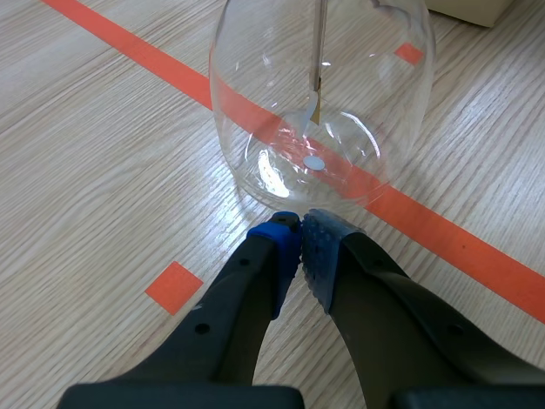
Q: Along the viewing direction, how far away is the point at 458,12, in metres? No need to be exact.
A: 0.24 metres from the camera.
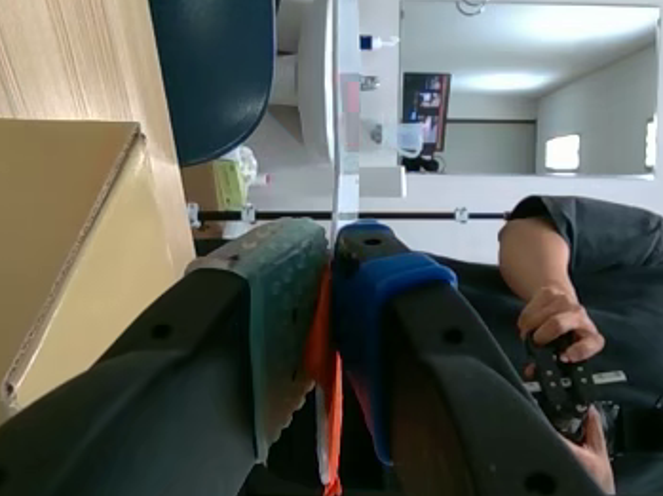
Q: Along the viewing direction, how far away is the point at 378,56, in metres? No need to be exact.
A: 2.50 metres from the camera.
